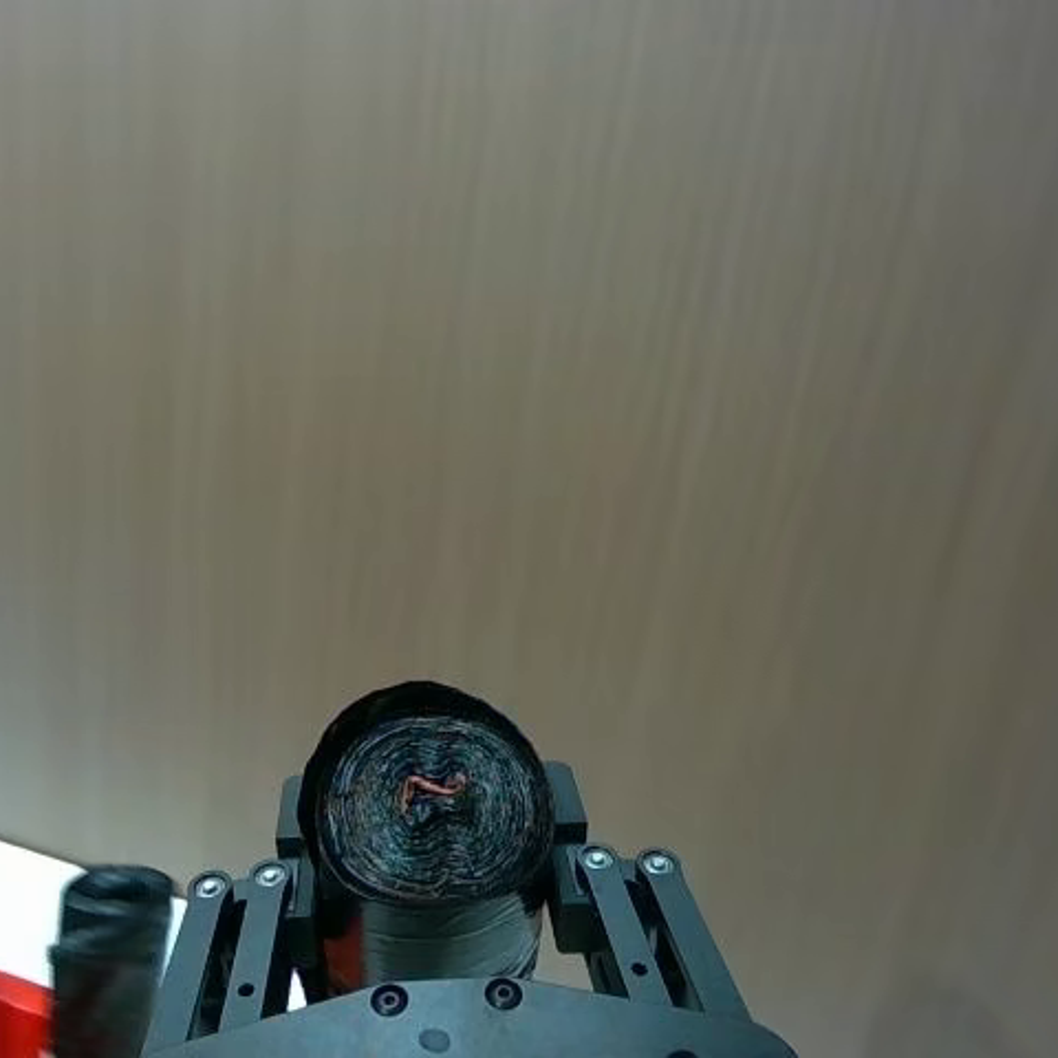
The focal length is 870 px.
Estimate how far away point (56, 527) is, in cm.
53.4
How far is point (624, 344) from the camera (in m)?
0.415
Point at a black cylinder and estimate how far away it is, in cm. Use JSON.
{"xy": [424, 794], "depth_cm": 14.1}
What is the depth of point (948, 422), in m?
0.382
